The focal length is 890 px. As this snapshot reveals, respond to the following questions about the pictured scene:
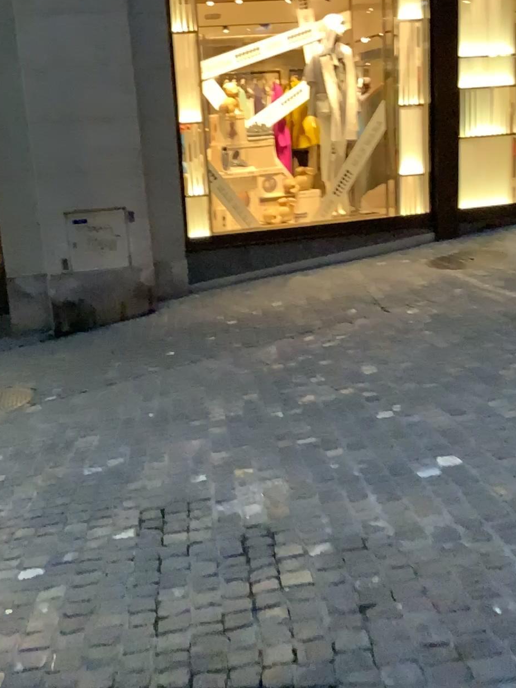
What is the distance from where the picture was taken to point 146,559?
3.17m

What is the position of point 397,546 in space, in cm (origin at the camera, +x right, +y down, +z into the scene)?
(46, 68, 298)

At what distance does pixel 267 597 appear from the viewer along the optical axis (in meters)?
2.77

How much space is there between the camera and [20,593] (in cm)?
304

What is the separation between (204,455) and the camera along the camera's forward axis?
13.9ft

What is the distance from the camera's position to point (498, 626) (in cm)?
242

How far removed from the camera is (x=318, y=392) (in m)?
4.96

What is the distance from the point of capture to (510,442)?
375cm

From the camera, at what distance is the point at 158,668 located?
246cm

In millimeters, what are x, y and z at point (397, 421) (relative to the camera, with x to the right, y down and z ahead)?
(665, 375, 4282)

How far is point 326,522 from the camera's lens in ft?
10.7
